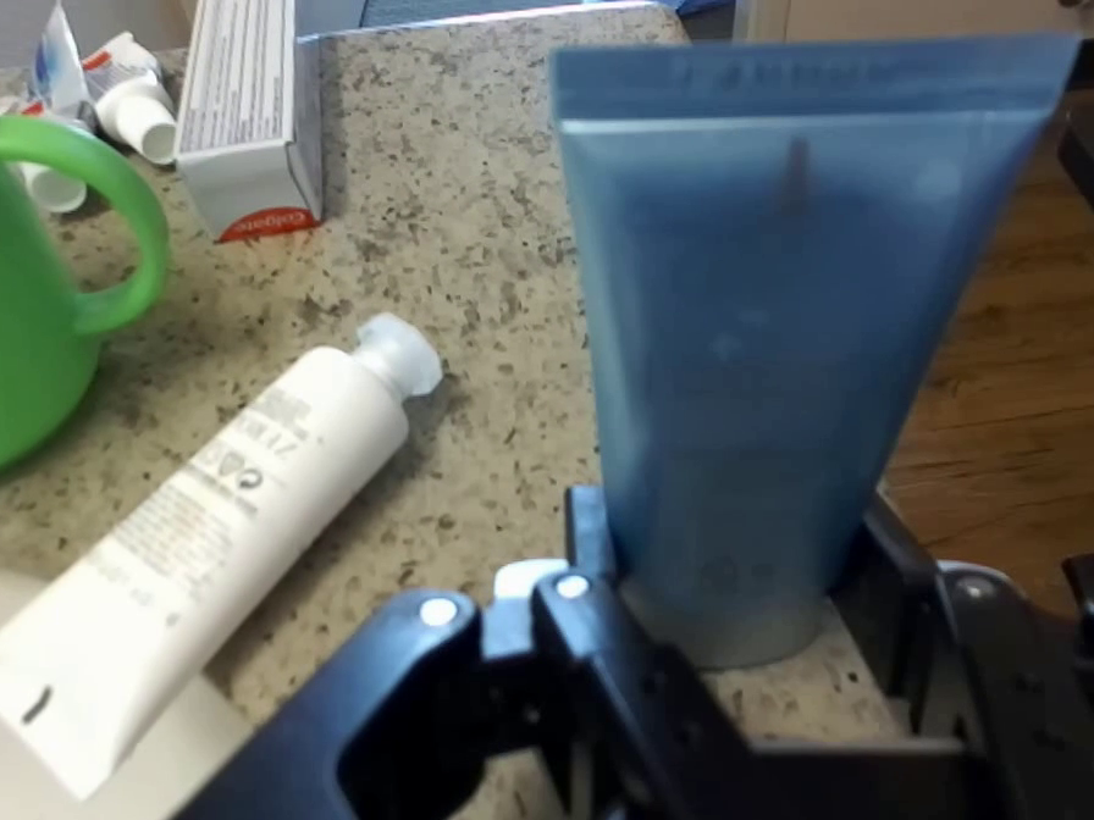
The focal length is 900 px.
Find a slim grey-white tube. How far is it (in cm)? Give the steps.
Location: (204, 537)
Edges: (17, 736), (432, 346)
Span in pixels = sqrt((432 - 17)^2 + (736 - 346)^2) = 569 px
Physical span ≈ 11.3 cm
Depth = focal length * physical span / span in pixels = 900 * 11.3 / 569 = 17.9 cm
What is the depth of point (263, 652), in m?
0.186
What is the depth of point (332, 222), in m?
0.278
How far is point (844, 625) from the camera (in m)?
0.180
